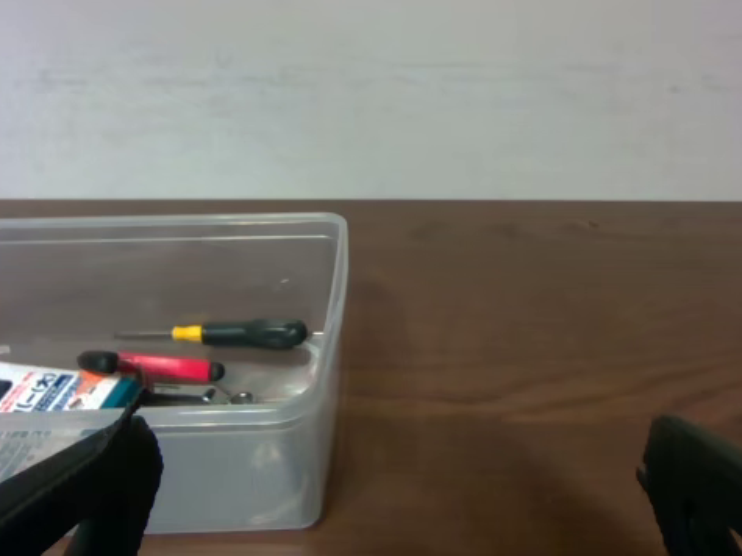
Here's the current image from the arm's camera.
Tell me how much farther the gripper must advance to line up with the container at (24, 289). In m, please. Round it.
Approx. 0.25 metres

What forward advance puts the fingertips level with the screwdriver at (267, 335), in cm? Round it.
Approx. 25 centimetres

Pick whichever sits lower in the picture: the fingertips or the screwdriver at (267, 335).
The fingertips

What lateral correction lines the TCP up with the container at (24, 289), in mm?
269 millimetres to the left

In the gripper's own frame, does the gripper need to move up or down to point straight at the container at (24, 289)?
Down

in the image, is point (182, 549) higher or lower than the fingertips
Lower

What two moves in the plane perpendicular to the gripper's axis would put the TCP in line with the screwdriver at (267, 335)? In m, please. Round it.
0.10 metres to the left, 0.12 metres down

